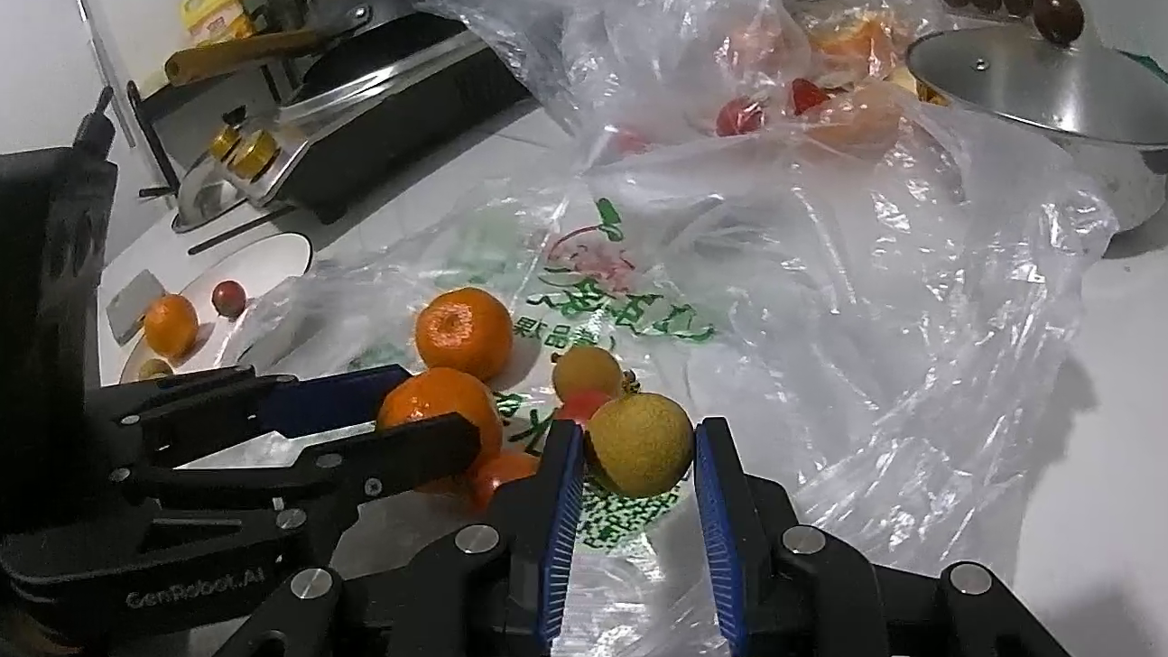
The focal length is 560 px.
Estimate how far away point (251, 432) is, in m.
0.152
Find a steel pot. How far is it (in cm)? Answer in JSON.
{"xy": [1093, 95], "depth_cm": 18.7}
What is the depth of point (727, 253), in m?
0.194
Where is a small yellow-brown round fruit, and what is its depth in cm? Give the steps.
Pixel: (642, 437)
Opposite edges: (633, 394), (647, 496)
Span in pixels = √((647 - 633)² + (496 - 394)²) = 103 px
Physical span ≈ 2.3 cm
Distance from the camera = focal length · physical span / span in pixels = 560 · 2.3 / 103 = 12.5 cm
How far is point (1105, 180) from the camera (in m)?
0.164
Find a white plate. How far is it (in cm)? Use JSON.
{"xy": [261, 265], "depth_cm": 34.1}
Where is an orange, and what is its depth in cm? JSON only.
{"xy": [461, 330], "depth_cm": 21.2}
